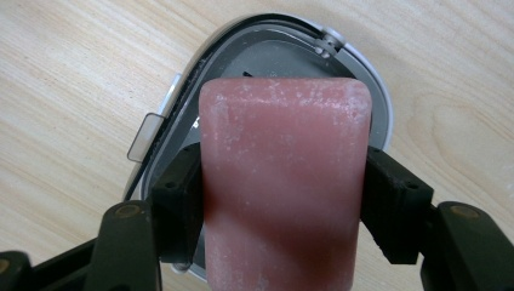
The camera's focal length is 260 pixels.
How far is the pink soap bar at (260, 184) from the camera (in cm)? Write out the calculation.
Real span ≈ 4.6 cm
Edges: (204, 184), (361, 184)
Span in pixels = 361 − 204 = 157 px
Depth = focal length × real span / span in pixels = 260 × 4.6 / 157 = 7.6 cm
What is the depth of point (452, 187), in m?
0.159
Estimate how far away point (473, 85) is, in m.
0.142
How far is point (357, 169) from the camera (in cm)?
7.4
